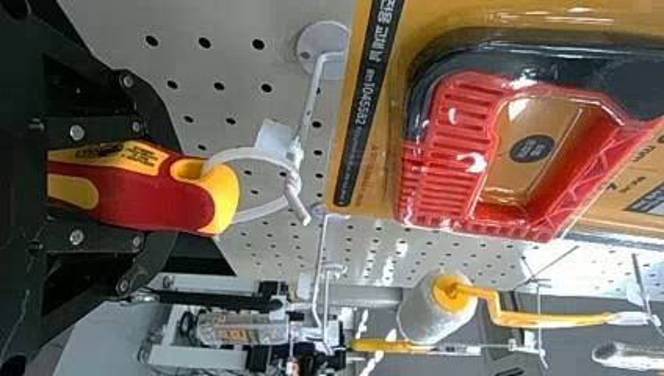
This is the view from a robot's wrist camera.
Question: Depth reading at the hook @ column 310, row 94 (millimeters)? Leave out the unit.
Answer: 165

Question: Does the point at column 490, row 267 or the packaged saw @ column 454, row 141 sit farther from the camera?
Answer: point at column 490, row 267

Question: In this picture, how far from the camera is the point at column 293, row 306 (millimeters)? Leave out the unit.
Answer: 281

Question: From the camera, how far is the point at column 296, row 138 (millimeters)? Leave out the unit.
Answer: 140

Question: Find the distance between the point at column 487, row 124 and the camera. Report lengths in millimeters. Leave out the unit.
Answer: 105

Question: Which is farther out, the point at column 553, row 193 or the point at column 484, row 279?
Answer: point at column 484, row 279

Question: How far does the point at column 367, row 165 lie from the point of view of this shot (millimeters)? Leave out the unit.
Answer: 138

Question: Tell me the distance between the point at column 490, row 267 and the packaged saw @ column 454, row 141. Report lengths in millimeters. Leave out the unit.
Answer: 355

